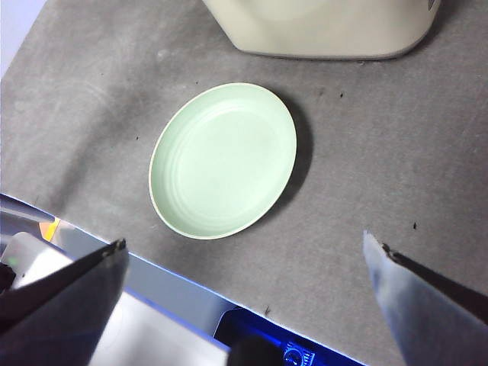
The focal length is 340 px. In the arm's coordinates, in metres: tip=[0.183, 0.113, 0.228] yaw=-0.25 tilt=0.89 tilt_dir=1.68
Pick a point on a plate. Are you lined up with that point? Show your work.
Plate: at (223, 161)
Going straight down, the gripper lands at: (343, 304)
Gap right in the picture ~ -0.124 m
Gap up in the picture ~ 0.169 m
Picture right, in the arm's axes = (cos(yaw), sin(yaw)) = (cos(-0.25), sin(-0.25)) = (0.969, -0.247)
Picture up, in the arm's axes = (-sin(yaw), cos(yaw)) = (0.247, 0.969)
Move = gap right * picture right + gap up * picture up = -0.124 * (0.969, -0.247) + 0.169 * (0.247, 0.969) = (-0.078, 0.194) m
Target = tip + move = (0.183, 0.113) + (-0.078, 0.194) = (0.105, 0.307) m
Distance to move = sqrt((-0.078)**2 + 0.194**2) = 0.209 m
Lined up (within 0.02 m)? 0.209 >= 0.02, so no
